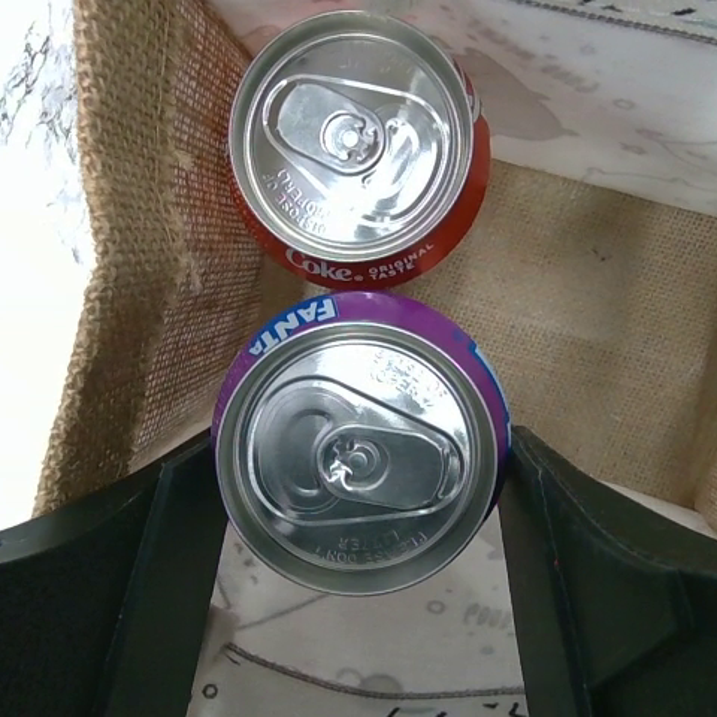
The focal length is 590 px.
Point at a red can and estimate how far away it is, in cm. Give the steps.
Location: (360, 135)
Opposite edges: (229, 149), (489, 149)
Size in pixels = 489 − 229 = 260 px
True size ≈ 5.7 cm
Distance from the camera = focal length × true size ÷ size in pixels = 590 × 5.7 ÷ 260 = 12.9 cm
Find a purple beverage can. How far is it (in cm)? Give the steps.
Location: (363, 424)
Opposite edges: (326, 590), (391, 295)
Size in pixels = √((391 − 326)² + (590 − 295)²) = 302 px
True size ≈ 6.1 cm
Distance from the camera = focal length × true size ÷ size in pixels = 590 × 6.1 ÷ 302 = 11.9 cm
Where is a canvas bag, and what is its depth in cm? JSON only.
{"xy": [675, 336], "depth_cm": 23.8}
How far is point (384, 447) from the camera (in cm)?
11.4
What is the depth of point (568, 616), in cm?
8.3
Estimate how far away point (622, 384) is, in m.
0.244
